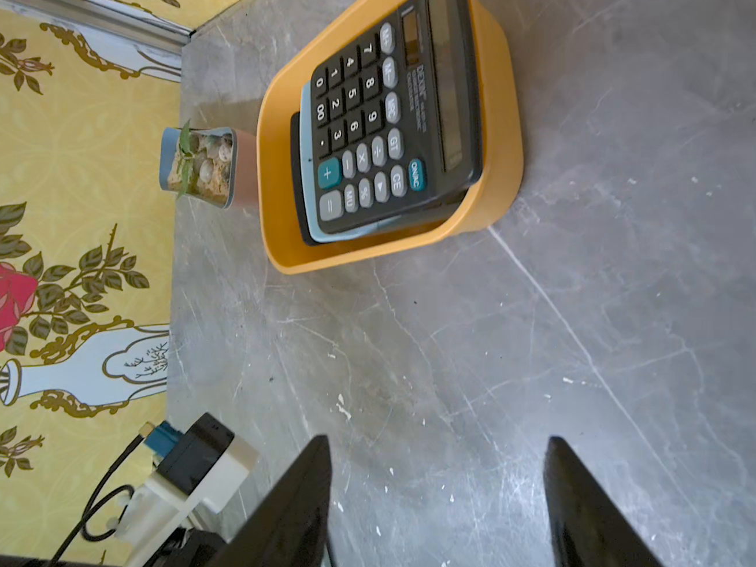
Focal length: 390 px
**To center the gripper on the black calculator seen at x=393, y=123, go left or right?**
left

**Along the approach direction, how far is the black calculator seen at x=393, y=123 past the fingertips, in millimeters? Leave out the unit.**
181

